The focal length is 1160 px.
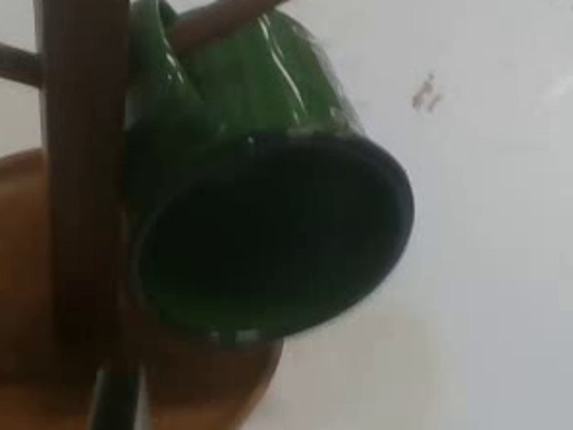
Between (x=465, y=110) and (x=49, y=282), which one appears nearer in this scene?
(x=49, y=282)

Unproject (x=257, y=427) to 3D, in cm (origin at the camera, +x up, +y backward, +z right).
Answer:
(-7.7, -42.6, -1.1)

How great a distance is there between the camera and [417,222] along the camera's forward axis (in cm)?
49.5

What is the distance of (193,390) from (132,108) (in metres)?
0.122

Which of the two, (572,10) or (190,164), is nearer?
(190,164)

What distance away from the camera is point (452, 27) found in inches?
22.45

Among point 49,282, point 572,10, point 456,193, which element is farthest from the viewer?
point 572,10

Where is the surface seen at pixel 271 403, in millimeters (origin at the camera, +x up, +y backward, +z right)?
(-70, -432, -6)

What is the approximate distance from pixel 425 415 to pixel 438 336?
0.036 meters

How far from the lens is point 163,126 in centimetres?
33.5

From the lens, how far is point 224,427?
16.12 inches

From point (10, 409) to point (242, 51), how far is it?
0.154 meters

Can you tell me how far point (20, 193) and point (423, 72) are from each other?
0.207m

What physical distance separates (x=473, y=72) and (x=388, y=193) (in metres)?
0.215

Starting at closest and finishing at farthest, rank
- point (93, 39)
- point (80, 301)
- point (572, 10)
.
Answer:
1. point (93, 39)
2. point (80, 301)
3. point (572, 10)

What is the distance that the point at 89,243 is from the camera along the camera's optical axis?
0.374 metres

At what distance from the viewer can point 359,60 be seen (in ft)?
1.799

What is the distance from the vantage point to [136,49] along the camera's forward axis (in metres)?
0.332

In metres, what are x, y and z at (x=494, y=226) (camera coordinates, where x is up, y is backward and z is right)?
(-0.005, -0.499, 0.087)

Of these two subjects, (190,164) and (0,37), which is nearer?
(190,164)

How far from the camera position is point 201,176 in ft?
1.076

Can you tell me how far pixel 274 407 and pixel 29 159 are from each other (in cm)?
13.4

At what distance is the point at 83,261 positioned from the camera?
1.248ft
